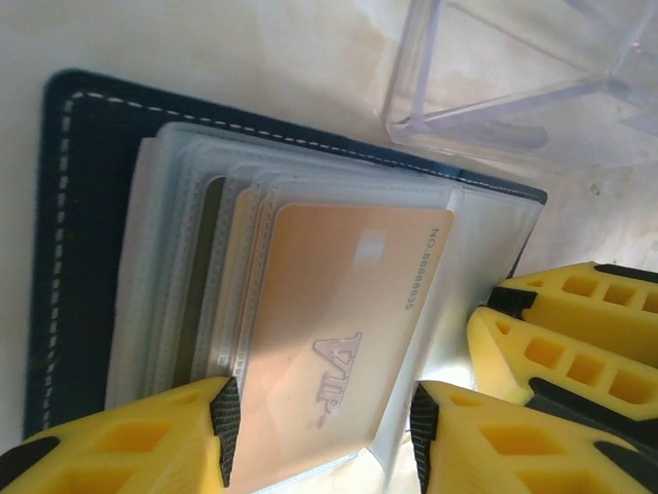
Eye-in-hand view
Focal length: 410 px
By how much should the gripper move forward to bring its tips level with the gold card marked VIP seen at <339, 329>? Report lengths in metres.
0.014 m
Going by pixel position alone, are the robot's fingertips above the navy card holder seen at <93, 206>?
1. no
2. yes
1
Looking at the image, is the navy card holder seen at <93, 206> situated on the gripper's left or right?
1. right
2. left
2
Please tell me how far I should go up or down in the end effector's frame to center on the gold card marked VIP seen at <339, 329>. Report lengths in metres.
0.009 m up
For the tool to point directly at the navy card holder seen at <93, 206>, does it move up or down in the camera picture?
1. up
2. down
1
